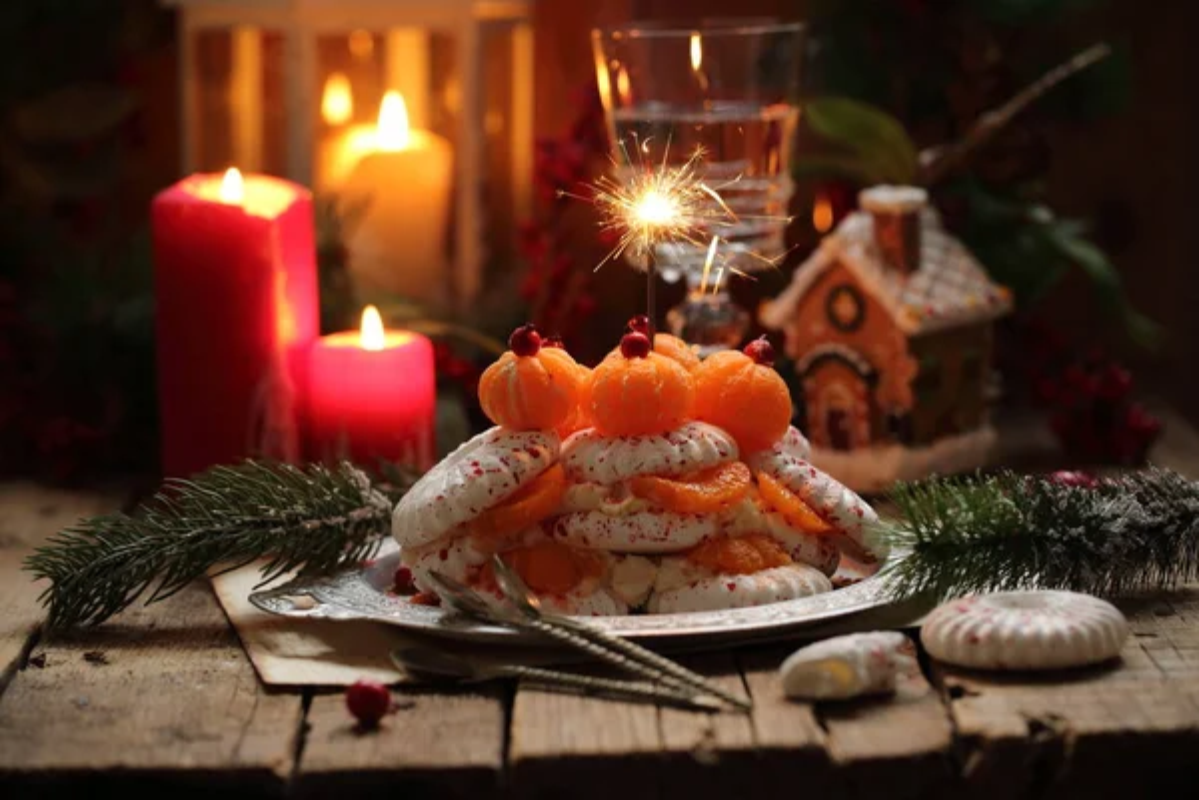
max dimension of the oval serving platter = 0.27 m.
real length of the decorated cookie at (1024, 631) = 0.09 m.
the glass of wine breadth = 0.09 m.
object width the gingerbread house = 0.11 m.
